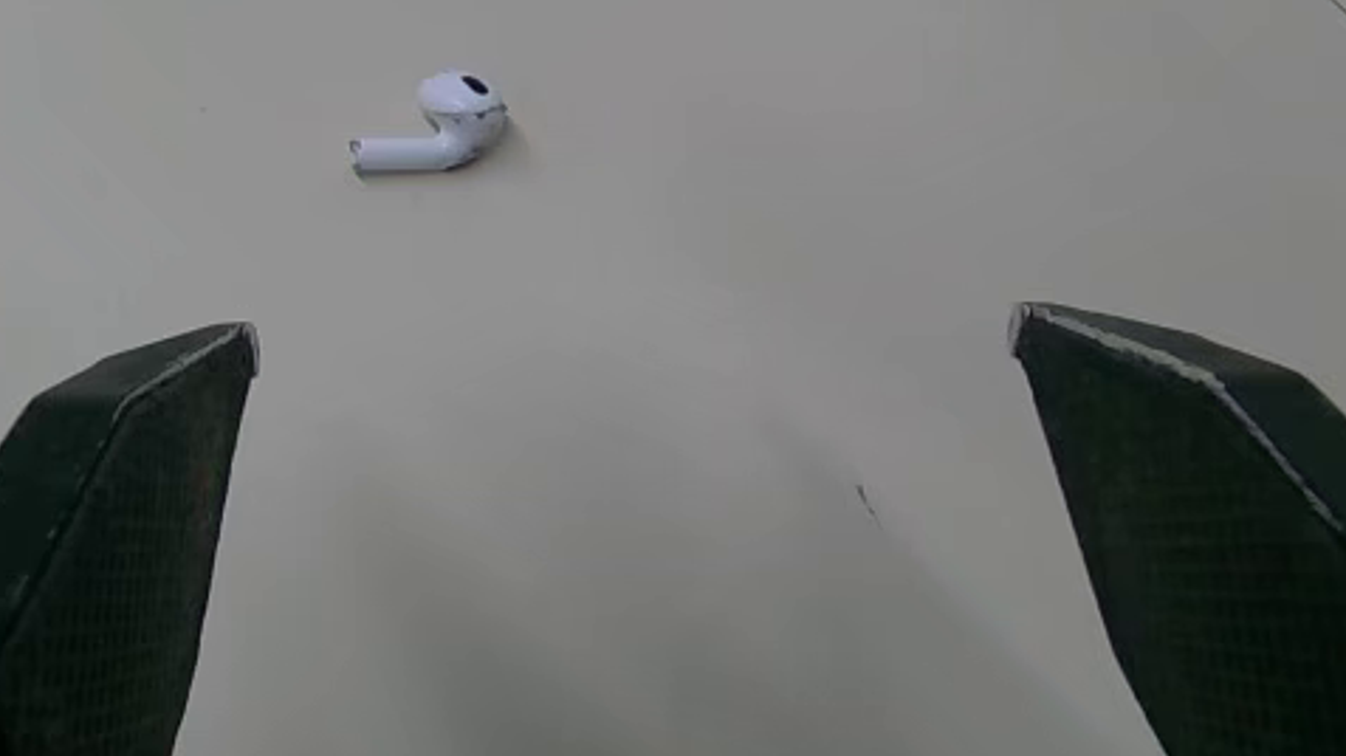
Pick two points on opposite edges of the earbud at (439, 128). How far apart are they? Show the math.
Physical size ≈ 2.4 cm
Opposite edges: (390, 171), (489, 87)
Size in pixels = sqrt((489 - 390)^2 + (171 - 87)^2) = 130 px
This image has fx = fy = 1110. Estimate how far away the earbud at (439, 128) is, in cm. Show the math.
Depth = focal length * physical size / size in pixels = 1110 * 2.4 / 130 = 20.5 cm
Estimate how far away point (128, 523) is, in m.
0.072
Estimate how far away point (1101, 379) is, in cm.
8.8
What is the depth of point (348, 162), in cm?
20.5
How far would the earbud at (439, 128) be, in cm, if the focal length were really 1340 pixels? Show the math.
Depth = focal length * physical size / size in pixels = 1340 * 2.4 / 130 = 24.7 cm
